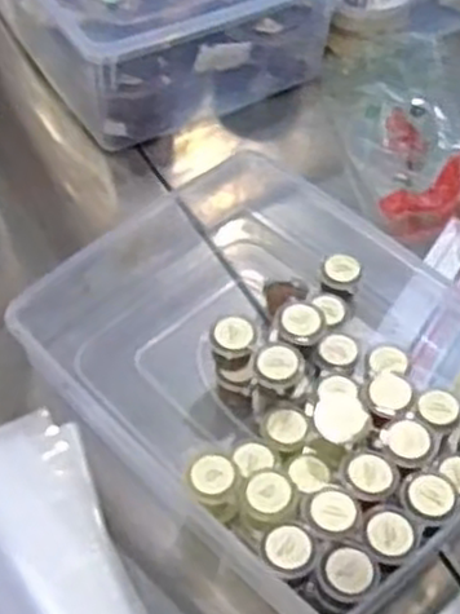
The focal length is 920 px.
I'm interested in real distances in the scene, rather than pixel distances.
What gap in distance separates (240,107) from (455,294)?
30.0cm

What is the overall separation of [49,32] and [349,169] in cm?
31.7

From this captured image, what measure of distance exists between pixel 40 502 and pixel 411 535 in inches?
10.41

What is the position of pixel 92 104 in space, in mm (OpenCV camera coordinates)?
(-130, -191, 867)

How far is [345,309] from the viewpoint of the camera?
753 mm

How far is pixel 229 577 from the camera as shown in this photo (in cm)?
64.8

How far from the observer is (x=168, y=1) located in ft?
3.02

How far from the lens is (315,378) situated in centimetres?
71.4

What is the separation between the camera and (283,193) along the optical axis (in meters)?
0.85

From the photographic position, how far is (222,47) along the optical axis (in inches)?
34.32

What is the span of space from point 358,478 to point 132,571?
172 mm

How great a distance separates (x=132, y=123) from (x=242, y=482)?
0.41 m

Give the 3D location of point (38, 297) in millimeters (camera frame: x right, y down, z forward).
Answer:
(-152, -7, 722)

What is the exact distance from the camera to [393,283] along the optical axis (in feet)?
2.65

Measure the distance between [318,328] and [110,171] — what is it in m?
0.31

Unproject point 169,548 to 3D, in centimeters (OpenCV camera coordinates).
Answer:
(-4.3, 17.4, 65.1)

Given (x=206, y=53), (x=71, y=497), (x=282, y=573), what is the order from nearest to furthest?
(x=282, y=573) → (x=71, y=497) → (x=206, y=53)

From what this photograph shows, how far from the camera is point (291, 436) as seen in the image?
68.1 centimetres

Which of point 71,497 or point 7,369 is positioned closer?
point 71,497

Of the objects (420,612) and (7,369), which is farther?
(7,369)

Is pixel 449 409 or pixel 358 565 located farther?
pixel 449 409

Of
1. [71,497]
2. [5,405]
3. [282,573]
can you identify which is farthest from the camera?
[5,405]

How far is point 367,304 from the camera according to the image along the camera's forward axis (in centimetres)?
79.7
